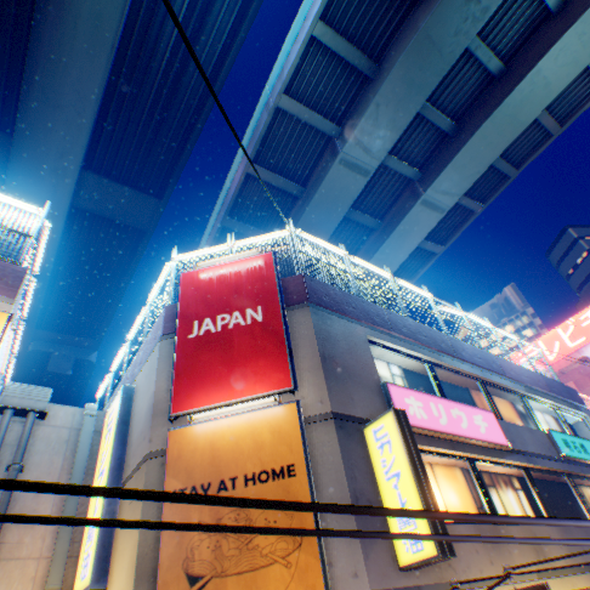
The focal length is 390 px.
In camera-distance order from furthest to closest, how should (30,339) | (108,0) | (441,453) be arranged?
(30,339), (108,0), (441,453)

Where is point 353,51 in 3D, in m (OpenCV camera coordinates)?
(2.56, -10.23, 17.49)

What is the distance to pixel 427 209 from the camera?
72.4 ft

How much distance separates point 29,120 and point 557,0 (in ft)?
74.6

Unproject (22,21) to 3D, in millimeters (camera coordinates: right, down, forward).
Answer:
(-10657, -10607, 16732)

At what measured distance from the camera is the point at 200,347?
8942mm

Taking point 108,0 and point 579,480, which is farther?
point 108,0

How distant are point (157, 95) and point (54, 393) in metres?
23.3

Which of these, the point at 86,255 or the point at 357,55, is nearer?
the point at 357,55

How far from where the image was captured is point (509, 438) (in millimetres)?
10924

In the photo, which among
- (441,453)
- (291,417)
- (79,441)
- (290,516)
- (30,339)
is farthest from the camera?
(30,339)

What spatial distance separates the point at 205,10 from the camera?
1733 centimetres

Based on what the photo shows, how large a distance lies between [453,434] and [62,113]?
19.5 m

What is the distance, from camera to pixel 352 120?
746 inches

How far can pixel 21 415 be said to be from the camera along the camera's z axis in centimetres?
998

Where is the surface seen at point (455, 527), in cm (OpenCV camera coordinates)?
(322, 467, 725)

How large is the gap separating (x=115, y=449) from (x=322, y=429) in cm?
513

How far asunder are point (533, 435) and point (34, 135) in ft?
75.7

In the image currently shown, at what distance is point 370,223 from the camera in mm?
23820

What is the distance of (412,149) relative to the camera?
2124 cm

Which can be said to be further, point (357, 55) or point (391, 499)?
point (357, 55)

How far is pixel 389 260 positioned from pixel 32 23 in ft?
65.3

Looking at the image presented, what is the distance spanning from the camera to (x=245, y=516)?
20.5ft
